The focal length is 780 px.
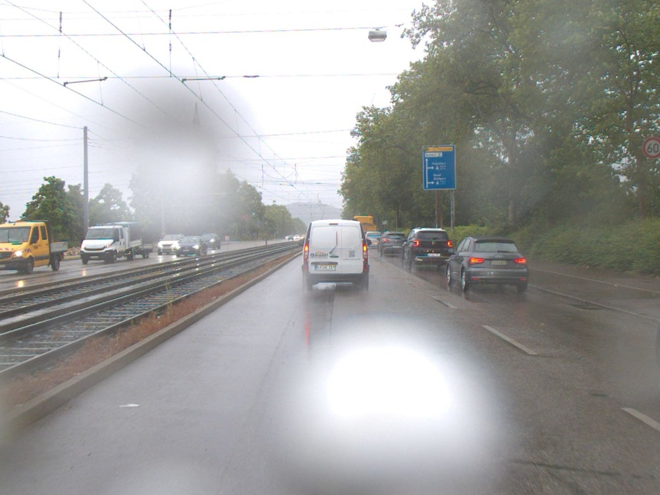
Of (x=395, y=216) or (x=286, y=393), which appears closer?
(x=286, y=393)

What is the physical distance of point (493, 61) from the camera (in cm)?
3595

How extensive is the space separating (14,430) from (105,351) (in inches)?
216

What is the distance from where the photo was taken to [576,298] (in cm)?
1946

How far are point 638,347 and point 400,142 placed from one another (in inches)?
2557

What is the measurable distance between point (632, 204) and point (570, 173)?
23.7ft

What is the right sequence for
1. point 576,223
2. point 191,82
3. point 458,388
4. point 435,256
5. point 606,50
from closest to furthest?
point 458,388 < point 191,82 < point 606,50 < point 435,256 < point 576,223

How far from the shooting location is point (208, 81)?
2150cm

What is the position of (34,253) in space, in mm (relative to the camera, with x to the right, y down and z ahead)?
(-13566, 267, 36152)

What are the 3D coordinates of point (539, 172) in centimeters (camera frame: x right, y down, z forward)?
(1012, -345, 3770)

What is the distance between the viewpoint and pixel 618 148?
105ft

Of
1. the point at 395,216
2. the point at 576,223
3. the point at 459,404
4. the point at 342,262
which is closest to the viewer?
the point at 459,404

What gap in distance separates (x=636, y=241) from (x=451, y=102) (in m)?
13.4

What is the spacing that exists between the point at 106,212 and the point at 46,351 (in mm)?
70575

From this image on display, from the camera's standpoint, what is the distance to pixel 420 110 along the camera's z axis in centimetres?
3876

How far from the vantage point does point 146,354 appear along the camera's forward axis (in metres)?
9.78

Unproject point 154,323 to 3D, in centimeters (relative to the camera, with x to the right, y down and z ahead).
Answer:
(-307, 126, 1375)

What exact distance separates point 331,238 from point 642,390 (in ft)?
39.4

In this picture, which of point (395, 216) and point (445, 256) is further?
point (395, 216)

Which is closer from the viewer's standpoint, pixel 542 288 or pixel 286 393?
pixel 286 393

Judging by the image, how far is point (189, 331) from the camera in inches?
488

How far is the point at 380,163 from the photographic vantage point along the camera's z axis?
245 feet

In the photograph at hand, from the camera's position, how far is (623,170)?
33317mm
